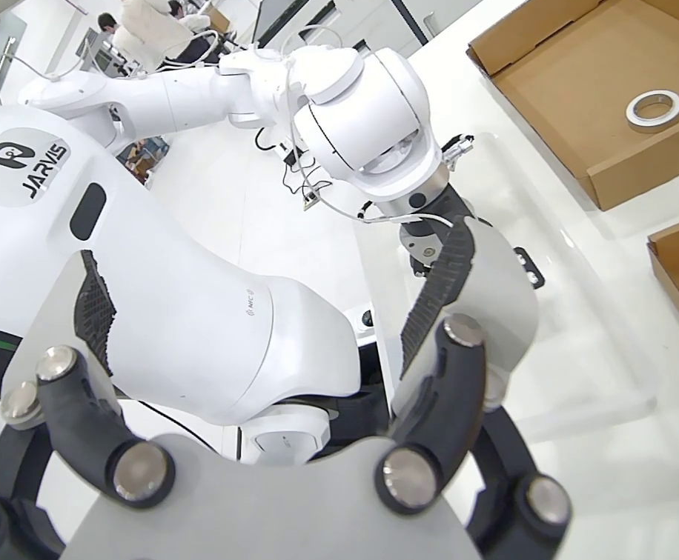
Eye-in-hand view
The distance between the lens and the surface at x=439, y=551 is 2.3 inches.
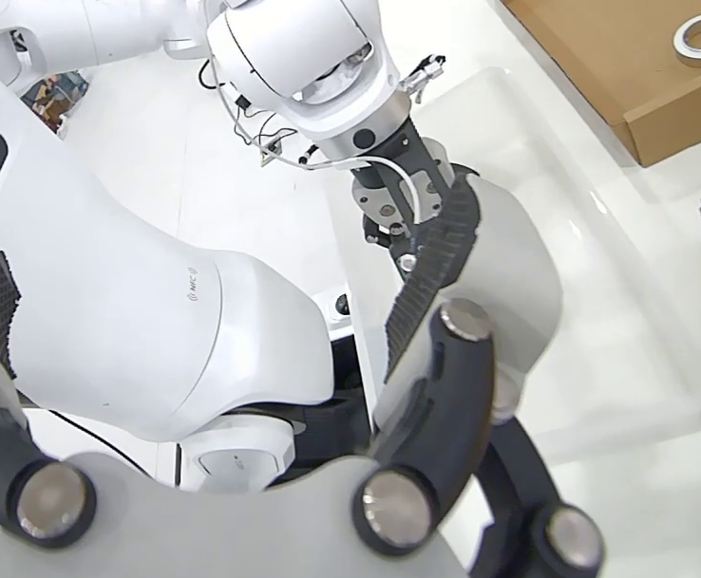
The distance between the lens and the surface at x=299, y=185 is 63.7 inches.
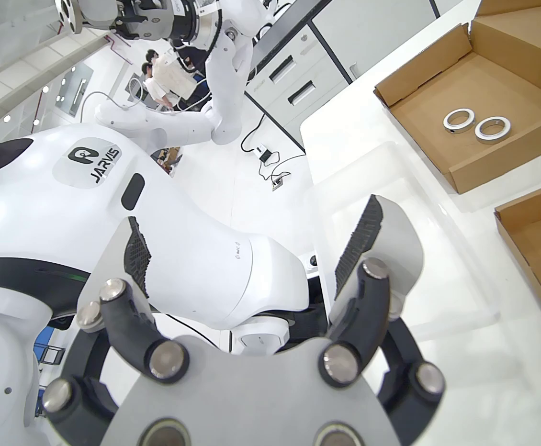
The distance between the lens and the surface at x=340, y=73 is 34.4 inches.
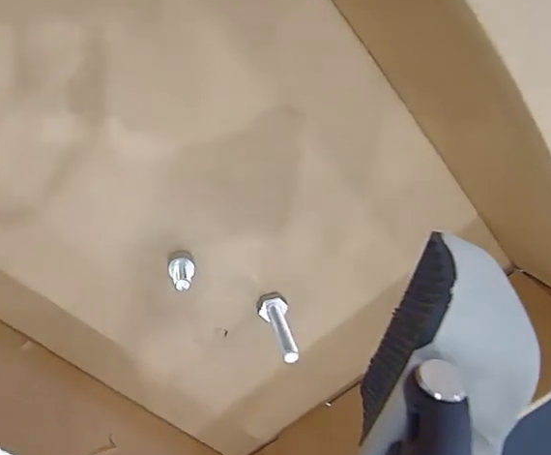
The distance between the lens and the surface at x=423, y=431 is 2.9 inches.
